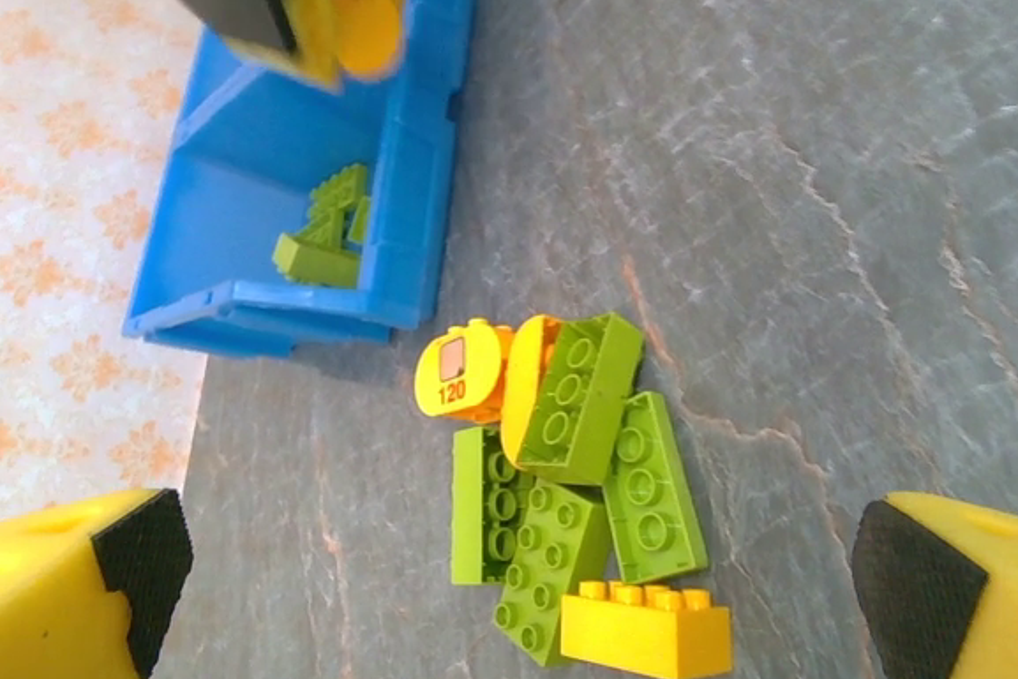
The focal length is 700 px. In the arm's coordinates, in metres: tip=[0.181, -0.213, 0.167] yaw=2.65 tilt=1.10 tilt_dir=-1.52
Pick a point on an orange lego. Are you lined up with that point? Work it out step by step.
Orange lego: at (653, 630)
Where the gripper would land if it went straight down: (933, 548)
Offset right in the image ≈ -0.075 m
Offset up in the image ≈ -0.022 m
Image right, in the arm's axes = (cos(yaw), sin(yaw)) = (cos(2.65), sin(2.65)) = (-0.882, 0.472)
Image up, in the arm's axes = (-sin(yaw), cos(yaw)) = (-0.472, -0.882)
Move = offset right · image right + offset up · image up = -0.075 · (-0.882, 0.472) + (-0.022) · (-0.472, -0.882) = (0.077, -0.016) m
New position = tip + move = (0.181, -0.213) + (0.077, -0.016) = (0.258, -0.229) m
Length of the move = √(0.077² + (-0.016)²) = 0.079 m
Lined up (within 0.02 m)? 0.079 ≥ 0.02, so no
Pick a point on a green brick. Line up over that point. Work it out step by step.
Green brick: at (657, 533)
Where the gripper would land if it went straight down: (933, 548)
Offset right in the image ≈ -0.088 m
Offset up in the image ≈ 0.007 m
Image right, in the arm's axes = (cos(yaw), sin(yaw)) = (cos(2.65), sin(2.65)) = (-0.882, 0.472)
Image up, in the arm's axes = (-sin(yaw), cos(yaw)) = (-0.472, -0.882)
Move = offset right · image right + offset up · image up = -0.088 · (-0.882, 0.472) + 0.007 · (-0.472, -0.882) = (0.074, -0.048) m
New position = tip + move = (0.181, -0.213) + (0.074, -0.048) = (0.255, -0.261) m
Length of the move = √(0.074² + (-0.048)²) = 0.088 m
Lined up before moving (within 0.02 m)? 0.088 ≥ 0.02, so no
